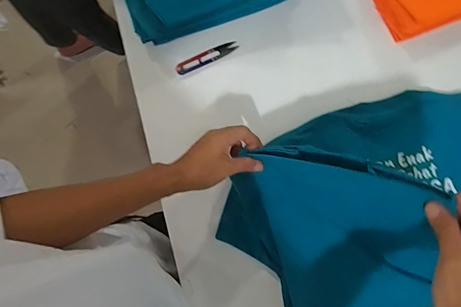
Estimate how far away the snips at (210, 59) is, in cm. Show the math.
Edges: (176, 71), (237, 44)
Real size ≈ 12.4 cm
Size in the image = √((237 − 176)² + (71 − 44)²) = 67 px
Focal length ≈ 360 px
Distance = focal length × real size ÷ size in the image = 360 × 12.4 ÷ 67 = 66.6 cm
